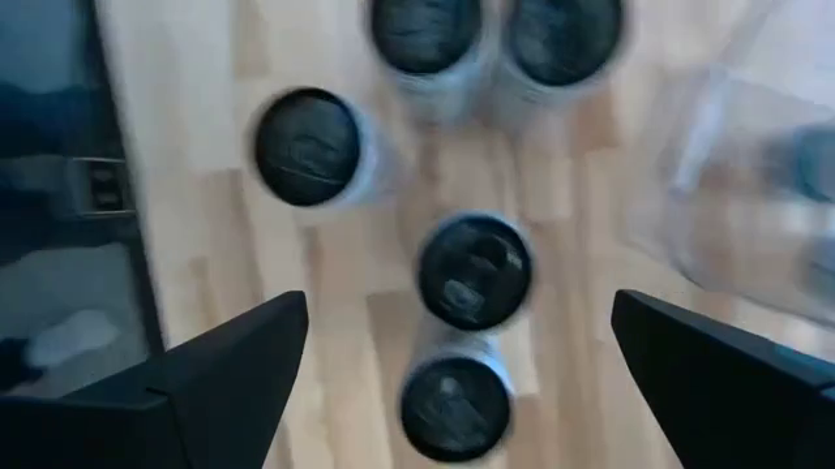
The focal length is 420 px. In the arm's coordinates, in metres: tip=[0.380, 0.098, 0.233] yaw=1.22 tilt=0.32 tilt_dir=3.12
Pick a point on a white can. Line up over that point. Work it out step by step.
White can: pixel (457, 392)
Going straight down, the gripper lands at: (468, 264)
Error right in the image ~ -0.005 m
Error up in the image ~ -0.060 m
Image right, in the arm's axes = (cos(yaw), sin(yaw)) = (cos(1.22), sin(1.22)) = (0.344, 0.939)
Image up, in the arm's axes = (-sin(yaw), cos(yaw)) = (-0.939, 0.344)
Move = error right * image right + error up * image up = -0.005 * (0.344, 0.939) + (-0.060) * (-0.939, 0.344) = (0.055, -0.025) m
Target = tip + move = (0.380, 0.098) + (0.055, -0.025) = (0.435, 0.073) m
Length of the move = sqrt(0.055**2 + (-0.025)**2) = 0.060 m
Lined up before the move (within 0.02 m)? 0.060 >= 0.02, so no
